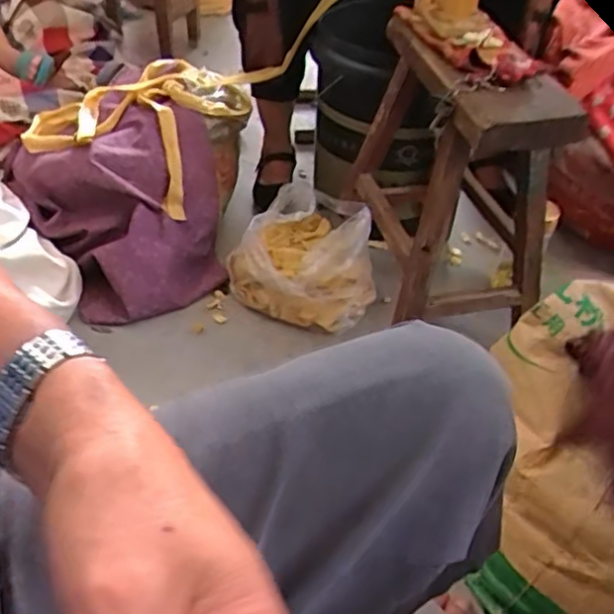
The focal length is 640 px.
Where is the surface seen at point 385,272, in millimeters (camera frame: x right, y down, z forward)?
(157, -68, 1276)

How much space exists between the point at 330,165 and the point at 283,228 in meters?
0.15

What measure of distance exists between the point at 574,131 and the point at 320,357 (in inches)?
21.81

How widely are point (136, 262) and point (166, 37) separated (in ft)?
4.22

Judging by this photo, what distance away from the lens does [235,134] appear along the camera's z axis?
1.27m

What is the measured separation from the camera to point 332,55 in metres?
1.07

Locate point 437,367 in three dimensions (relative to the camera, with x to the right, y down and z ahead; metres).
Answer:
(0.072, 0.034, 0.353)

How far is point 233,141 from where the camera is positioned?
126.3 cm

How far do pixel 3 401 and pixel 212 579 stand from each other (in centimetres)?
10.7

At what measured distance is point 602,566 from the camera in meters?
0.65

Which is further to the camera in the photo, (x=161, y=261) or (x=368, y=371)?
(x=161, y=261)

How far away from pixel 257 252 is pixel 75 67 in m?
0.91

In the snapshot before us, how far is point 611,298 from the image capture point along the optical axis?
0.79 meters

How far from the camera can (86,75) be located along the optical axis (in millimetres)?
1597

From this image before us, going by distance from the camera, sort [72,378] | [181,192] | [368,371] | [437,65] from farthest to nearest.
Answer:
[181,192] > [437,65] > [368,371] > [72,378]

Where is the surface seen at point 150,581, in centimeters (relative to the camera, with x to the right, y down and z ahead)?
(-4.6, 8.1, 18.5)

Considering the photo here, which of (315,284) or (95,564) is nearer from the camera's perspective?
(95,564)

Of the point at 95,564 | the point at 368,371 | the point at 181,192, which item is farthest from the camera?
the point at 181,192

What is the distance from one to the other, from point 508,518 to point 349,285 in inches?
19.95

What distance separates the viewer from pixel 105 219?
109.7 cm

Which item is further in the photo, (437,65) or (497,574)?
(437,65)

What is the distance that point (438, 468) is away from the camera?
13.46 inches

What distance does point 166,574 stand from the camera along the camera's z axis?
0.19 meters
